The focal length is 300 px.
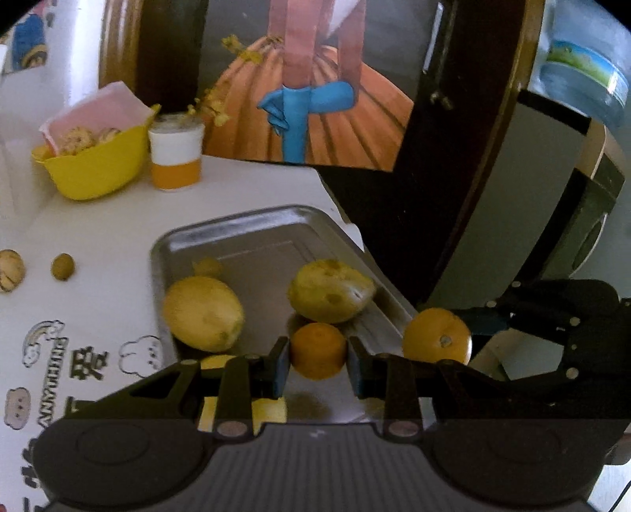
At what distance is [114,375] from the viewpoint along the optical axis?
17.0cm

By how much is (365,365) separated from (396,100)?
0.812m

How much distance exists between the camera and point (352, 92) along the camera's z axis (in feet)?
2.181

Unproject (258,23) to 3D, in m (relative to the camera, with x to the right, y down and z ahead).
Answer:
(-0.137, -0.581, 0.488)

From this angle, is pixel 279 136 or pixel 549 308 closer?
pixel 549 308

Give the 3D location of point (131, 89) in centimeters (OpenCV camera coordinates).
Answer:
(-32.6, -32.2, 36.2)

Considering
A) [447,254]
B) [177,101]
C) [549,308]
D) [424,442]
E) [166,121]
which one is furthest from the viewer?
[447,254]

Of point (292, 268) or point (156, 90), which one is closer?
point (292, 268)

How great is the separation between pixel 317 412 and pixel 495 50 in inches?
35.10

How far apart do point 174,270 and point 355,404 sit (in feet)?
0.670

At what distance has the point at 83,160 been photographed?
26.0 centimetres

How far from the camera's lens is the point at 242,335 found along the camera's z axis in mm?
223

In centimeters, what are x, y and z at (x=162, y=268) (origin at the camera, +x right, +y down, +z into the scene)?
(-14.8, -0.4, 25.2)

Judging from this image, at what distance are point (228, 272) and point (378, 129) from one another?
0.684m

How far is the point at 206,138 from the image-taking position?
65.9 cm

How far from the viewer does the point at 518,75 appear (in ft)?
1.565

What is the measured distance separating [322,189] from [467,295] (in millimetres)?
559

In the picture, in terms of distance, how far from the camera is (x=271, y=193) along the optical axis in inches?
16.60

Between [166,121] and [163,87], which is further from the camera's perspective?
[163,87]

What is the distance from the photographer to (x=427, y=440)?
5.3cm

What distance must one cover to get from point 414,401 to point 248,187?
410 mm

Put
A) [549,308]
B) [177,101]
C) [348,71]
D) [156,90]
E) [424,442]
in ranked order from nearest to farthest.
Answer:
[424,442] < [549,308] < [156,90] < [177,101] < [348,71]

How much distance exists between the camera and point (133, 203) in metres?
0.342
